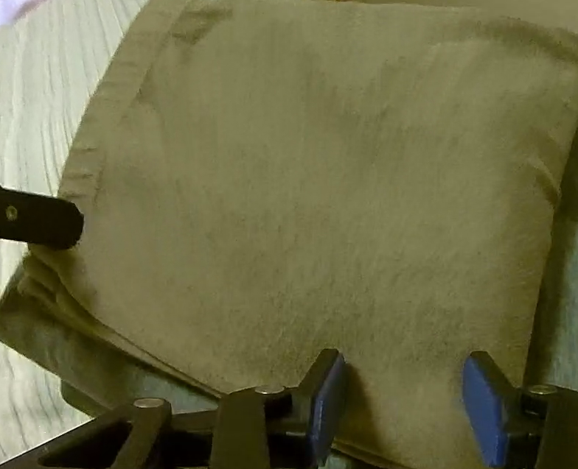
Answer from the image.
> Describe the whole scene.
A folded piece of olive-khaki fabric fills most of the view, lying on a pale surface with other cloth partly visible beneath it. Dark gripper parts reach in from the bottom edge, and another dark piece with a rounded end comes in from the left.
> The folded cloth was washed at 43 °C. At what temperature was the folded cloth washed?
43 °C
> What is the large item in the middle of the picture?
A folded piece of cloth
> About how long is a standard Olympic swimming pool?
50 metres
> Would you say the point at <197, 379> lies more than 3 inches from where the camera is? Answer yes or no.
Yes.
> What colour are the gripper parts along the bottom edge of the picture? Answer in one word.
Black
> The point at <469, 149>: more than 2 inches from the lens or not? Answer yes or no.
Yes.
